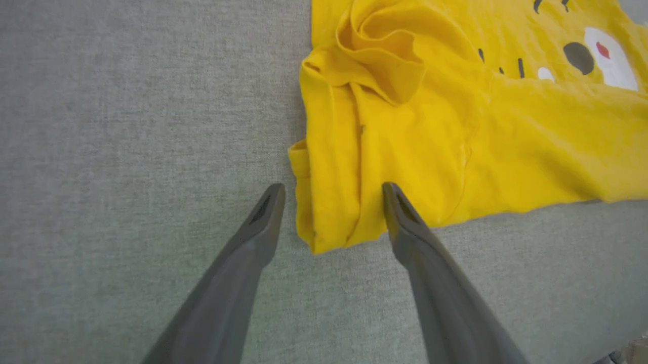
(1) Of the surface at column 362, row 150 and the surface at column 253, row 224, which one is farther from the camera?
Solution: The surface at column 362, row 150, by depth.
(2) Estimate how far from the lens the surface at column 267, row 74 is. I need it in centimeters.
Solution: The surface at column 267, row 74 sits about 12.7 cm away.
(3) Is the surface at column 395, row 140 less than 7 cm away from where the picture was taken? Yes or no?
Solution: no
